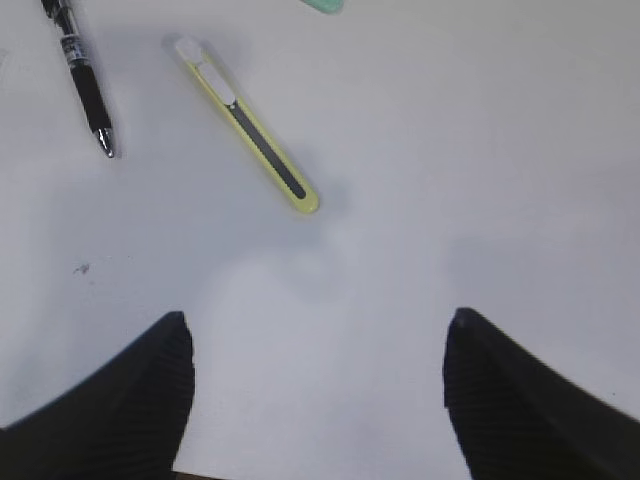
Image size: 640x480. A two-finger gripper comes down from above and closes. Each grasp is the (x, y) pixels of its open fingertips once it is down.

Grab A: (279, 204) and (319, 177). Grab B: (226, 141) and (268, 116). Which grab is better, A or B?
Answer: B

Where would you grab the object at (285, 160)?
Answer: [[223, 146], [271, 112]]

